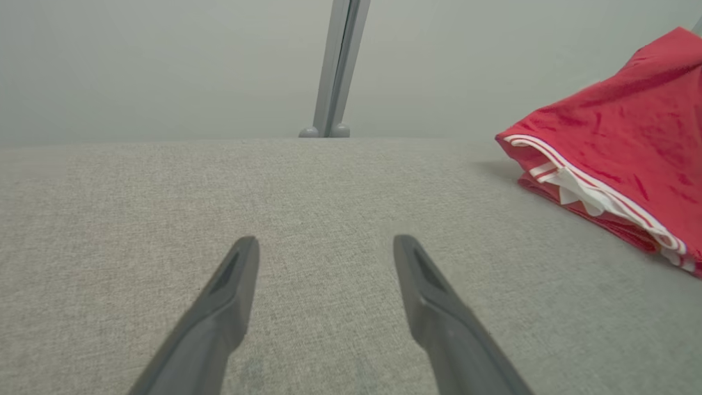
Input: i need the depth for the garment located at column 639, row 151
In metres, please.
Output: The depth is 0.315 m.
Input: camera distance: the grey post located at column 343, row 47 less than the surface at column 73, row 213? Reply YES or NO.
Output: NO
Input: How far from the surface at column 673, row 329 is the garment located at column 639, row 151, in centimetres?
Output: About 16.8 cm apart.
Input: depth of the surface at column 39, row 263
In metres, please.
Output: Depth: 0.157 m.
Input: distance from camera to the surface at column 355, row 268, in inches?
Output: Estimated at 7.8 in.
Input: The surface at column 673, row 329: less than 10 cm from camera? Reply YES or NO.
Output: NO
